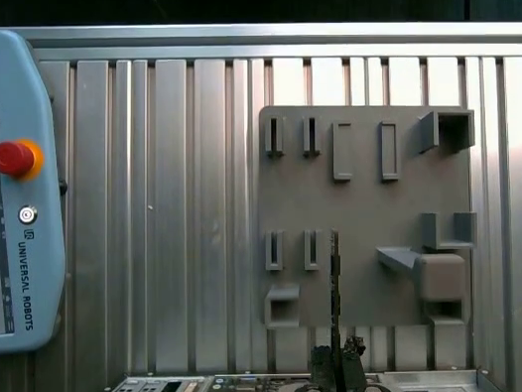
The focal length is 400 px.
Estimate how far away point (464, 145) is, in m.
0.36
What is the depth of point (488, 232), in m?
0.39
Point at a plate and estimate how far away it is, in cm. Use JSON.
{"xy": [360, 205], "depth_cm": 38.5}
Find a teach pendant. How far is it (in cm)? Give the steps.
Location: (23, 205)
Endpoints: (29, 47), (29, 350)
Span in pixels = 350 - 47 = 303 px
True span ≈ 27.5 cm
Depth = focal length · true span / span in pixels = 400 · 27.5 / 303 = 36.3 cm
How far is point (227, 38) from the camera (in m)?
0.39
